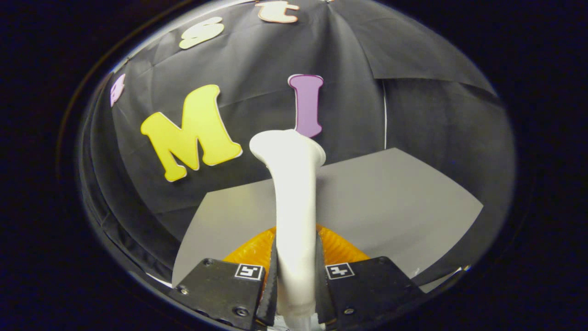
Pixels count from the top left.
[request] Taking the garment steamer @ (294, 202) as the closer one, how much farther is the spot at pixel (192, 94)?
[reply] That's about 8.1 in.
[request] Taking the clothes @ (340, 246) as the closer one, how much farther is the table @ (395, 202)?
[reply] That's about 3.6 in.
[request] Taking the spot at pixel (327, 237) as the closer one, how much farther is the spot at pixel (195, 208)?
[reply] That's about 15.7 in.
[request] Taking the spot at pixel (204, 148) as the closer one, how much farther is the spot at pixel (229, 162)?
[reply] That's about 2.6 in.
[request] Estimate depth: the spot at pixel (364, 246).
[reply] Roughly 5.4 in from the viewpoint.
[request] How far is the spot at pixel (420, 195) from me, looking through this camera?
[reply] I'd estimate 7.2 in.
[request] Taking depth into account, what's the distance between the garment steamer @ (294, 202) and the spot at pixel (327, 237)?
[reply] They're about 1.8 in apart.
